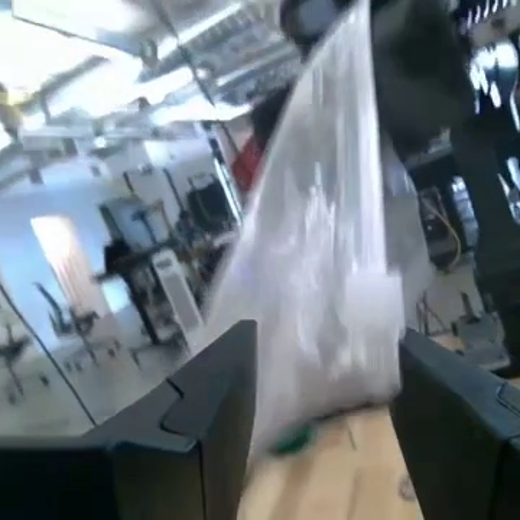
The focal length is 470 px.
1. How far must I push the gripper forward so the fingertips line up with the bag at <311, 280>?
~1.0 cm
